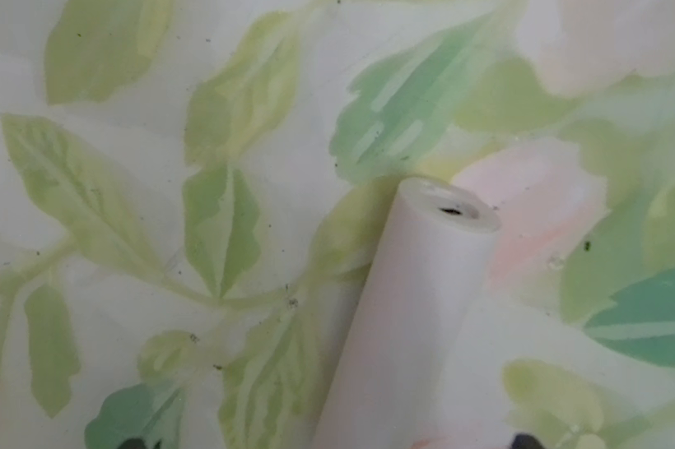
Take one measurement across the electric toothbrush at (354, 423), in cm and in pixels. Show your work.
Real size ≈ 2.4 cm
Edges: (321, 410), (412, 445)
Apparent size = √((412 - 321)² + (445 - 410)²) = 97 px
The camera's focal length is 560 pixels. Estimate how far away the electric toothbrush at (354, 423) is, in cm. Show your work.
Depth = focal length × real size / apparent size = 560 × 2.4 / 97 = 13.9 cm
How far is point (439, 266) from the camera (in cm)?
12.1
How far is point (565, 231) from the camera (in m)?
0.133
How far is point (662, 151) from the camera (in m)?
0.124
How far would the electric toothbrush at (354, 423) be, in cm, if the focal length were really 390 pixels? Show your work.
Depth = focal length × real size / apparent size = 390 × 2.4 / 97 = 9.6 cm
